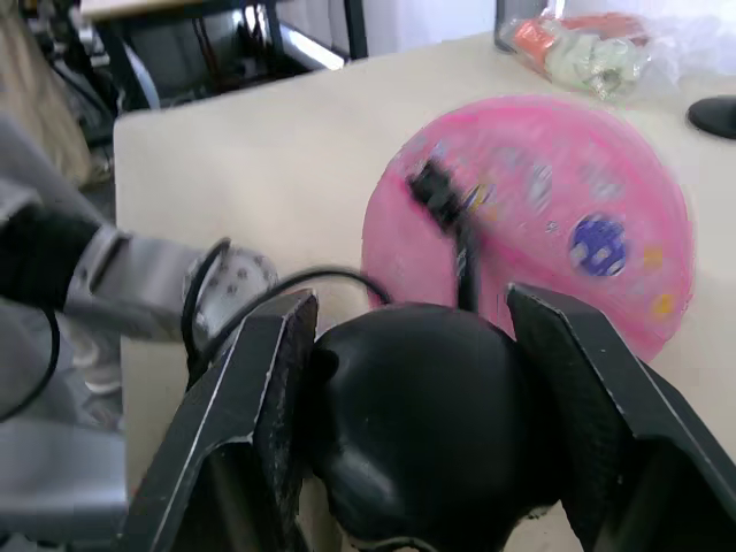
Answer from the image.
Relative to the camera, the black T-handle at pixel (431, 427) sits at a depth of 66 mm.
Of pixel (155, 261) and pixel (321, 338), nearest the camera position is pixel (321, 338).
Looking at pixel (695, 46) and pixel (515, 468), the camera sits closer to pixel (515, 468).
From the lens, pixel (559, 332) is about 72 mm away.
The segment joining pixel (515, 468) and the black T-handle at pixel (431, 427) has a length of 13 mm.
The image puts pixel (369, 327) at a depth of 81 mm.
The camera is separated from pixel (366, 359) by 75 mm.
